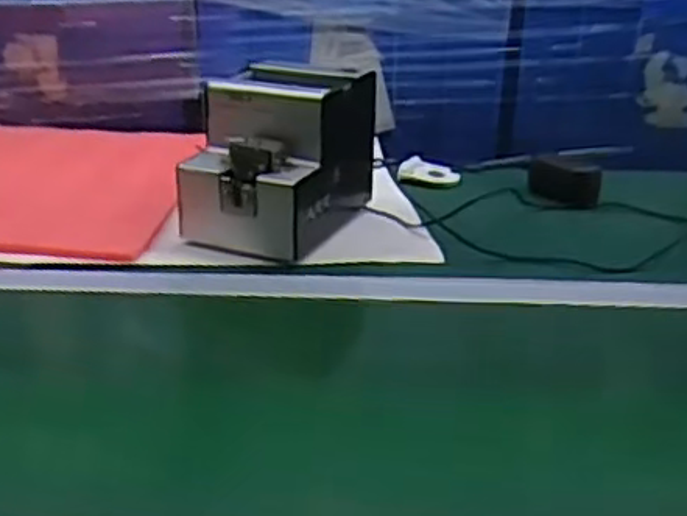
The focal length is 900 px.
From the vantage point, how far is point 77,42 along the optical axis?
114.9cm

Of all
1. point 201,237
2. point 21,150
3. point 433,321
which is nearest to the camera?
point 201,237

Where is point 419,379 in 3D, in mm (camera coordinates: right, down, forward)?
(105, 168, 1252)

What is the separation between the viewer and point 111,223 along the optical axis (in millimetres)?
988

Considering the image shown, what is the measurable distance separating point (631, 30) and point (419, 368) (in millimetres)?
520

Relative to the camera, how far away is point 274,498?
123.6cm

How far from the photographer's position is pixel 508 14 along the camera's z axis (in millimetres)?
1148

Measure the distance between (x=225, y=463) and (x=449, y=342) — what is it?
35.7 centimetres

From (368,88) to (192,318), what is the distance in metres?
0.512

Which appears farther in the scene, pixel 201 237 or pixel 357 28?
pixel 357 28

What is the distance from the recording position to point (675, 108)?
1.211m

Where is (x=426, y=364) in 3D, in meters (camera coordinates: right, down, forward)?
(0.114, 0.147, 1.253)

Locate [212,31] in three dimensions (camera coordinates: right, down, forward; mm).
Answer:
(-171, -296, 1165)

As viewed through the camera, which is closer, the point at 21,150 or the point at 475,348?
the point at 21,150

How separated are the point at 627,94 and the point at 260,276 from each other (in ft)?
2.027

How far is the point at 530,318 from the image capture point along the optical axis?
1219 mm

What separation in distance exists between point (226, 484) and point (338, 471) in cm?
15.7

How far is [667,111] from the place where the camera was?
1.212 m

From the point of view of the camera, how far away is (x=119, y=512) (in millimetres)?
1182

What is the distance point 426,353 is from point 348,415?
0.139 m

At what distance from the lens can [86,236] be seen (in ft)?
3.213

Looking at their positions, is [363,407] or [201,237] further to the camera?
[363,407]

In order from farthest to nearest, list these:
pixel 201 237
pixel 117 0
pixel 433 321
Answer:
pixel 433 321
pixel 117 0
pixel 201 237
